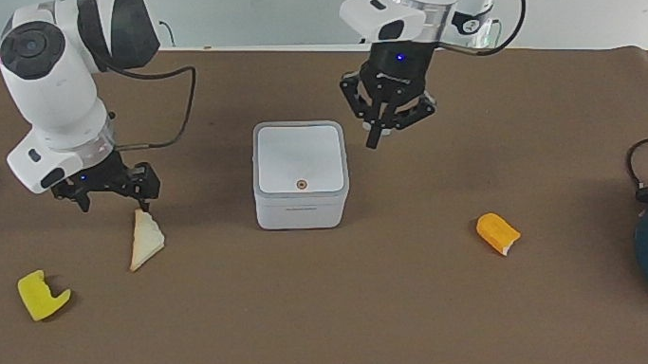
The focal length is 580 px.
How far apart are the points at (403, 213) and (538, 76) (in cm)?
45.9
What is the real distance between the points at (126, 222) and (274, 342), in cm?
32.8
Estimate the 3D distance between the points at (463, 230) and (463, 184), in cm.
9.7
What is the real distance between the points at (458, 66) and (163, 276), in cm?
73.4
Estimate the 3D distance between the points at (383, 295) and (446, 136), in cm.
35.7
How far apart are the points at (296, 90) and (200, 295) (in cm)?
46.8
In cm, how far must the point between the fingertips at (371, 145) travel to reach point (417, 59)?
16.1
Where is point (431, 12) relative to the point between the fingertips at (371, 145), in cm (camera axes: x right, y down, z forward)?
4.1, -14.0, -16.6
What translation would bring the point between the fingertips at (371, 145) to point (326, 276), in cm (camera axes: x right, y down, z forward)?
-5.2, 20.8, 14.2
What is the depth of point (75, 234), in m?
0.978
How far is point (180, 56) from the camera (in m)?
1.238
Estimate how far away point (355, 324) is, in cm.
89.9
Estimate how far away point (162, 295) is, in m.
0.919
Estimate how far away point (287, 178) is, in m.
0.908
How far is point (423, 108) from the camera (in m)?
0.734
